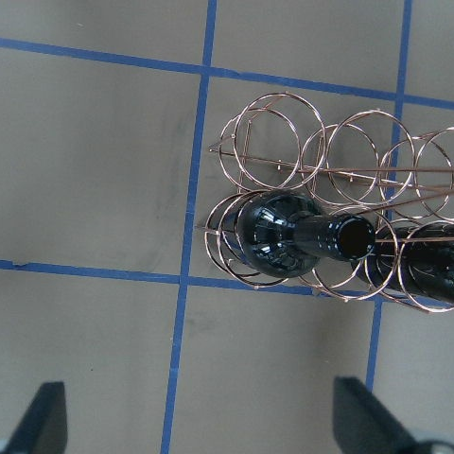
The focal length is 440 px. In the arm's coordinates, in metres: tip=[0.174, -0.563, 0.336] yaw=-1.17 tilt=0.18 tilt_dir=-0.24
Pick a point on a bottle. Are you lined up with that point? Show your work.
Bottle: at (278, 231)
Spot straight below the gripper: (143, 288)
Offset right in the picture ≈ 0.092 m
Offset up in the picture ≈ 0.059 m
Picture right, in the arm's axes = (cos(yaw), sin(yaw)) = (cos(-1.17), sin(-1.17)) = (0.390, -0.921)
Picture up, in the arm's axes = (-sin(yaw), cos(yaw)) = (0.921, 0.390)
Move = offset right * picture right + offset up * picture up = 0.092 * (0.390, -0.921) + 0.059 * (0.921, 0.390) = (0.090, -0.062) m
Goal = tip + move = (0.174, -0.563) + (0.090, -0.062) = (0.264, -0.625) m
Distance to move = sqrt(0.090^2 + (-0.062)^2) = 0.109 m
Lined up (within 0.02 m)? 0.109 >= 0.02, so no
